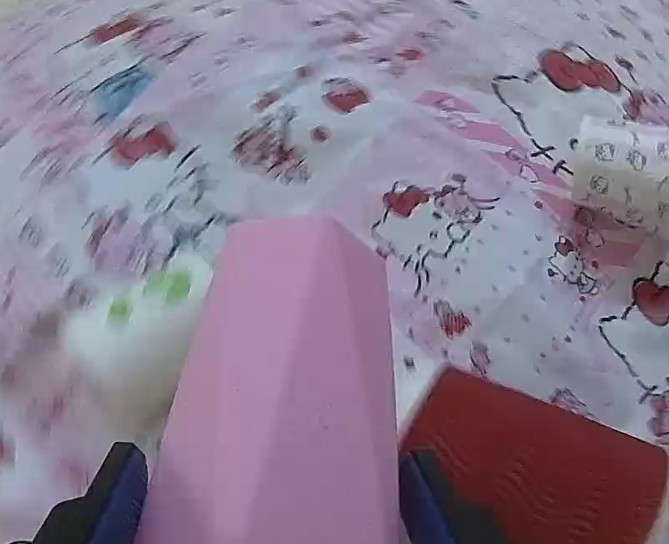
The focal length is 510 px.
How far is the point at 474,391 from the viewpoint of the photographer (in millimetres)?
207

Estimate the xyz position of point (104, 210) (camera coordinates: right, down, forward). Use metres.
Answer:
(-0.147, -0.043, 0.307)

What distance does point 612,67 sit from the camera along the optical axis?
0.987 feet

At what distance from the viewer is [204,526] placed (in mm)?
91

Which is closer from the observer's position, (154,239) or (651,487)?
(651,487)

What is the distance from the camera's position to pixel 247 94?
12.87 inches

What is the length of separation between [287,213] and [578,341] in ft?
0.601

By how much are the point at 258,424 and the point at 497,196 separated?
0.234m

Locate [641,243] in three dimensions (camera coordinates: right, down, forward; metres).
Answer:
(0.187, -0.022, 0.271)

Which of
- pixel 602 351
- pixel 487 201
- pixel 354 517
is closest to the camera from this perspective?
pixel 354 517

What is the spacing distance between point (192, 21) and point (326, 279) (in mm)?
322

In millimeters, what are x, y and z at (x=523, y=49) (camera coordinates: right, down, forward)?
(133, -155, 315)

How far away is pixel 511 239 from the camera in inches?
11.08

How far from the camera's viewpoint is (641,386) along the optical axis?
9.70 inches

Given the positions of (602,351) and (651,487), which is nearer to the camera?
(651,487)

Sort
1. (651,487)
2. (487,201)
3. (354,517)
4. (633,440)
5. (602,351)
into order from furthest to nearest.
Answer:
(487,201)
(602,351)
(633,440)
(651,487)
(354,517)

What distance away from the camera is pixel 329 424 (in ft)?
0.336

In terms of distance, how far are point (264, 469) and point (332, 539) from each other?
0.020 meters

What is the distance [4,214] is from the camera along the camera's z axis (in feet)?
1.036

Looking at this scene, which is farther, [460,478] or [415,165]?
[415,165]

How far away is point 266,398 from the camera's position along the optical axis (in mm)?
105

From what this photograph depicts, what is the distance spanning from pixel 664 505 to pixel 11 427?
0.354m

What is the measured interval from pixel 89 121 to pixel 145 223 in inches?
4.21
